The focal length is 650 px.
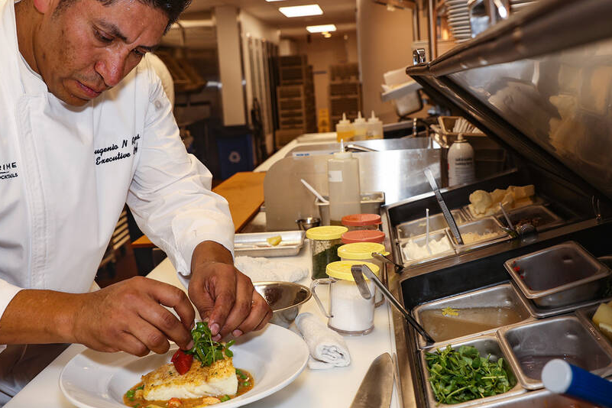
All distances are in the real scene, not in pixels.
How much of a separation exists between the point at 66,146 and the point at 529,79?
3.50 ft

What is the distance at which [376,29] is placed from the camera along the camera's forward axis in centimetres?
757

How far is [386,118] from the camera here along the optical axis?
8.18 m

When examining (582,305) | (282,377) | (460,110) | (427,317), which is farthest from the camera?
(460,110)

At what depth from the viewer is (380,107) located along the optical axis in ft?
26.0

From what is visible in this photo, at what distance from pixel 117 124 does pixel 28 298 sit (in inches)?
26.6

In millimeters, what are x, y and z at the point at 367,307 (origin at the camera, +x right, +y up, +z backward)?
(135, -226, -1423)

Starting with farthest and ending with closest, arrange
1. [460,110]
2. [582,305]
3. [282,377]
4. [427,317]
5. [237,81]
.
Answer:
[237,81], [460,110], [427,317], [582,305], [282,377]

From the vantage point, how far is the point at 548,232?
173 centimetres

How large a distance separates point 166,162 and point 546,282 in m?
1.07

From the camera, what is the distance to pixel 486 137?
9.13ft

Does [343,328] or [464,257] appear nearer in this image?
[343,328]

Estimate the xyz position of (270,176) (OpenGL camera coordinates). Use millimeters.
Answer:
(-146, 112, -2657)

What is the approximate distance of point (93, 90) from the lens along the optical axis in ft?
4.51

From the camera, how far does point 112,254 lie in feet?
15.1

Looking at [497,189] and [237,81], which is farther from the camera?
[237,81]

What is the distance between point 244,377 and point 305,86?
15492mm

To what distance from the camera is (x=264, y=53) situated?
14069 millimetres

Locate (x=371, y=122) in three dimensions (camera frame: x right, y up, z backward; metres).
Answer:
(0.48, 0.60, -4.74)

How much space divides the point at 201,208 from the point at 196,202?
0.15 ft

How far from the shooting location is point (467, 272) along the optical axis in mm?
1651

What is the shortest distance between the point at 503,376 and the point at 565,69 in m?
0.55
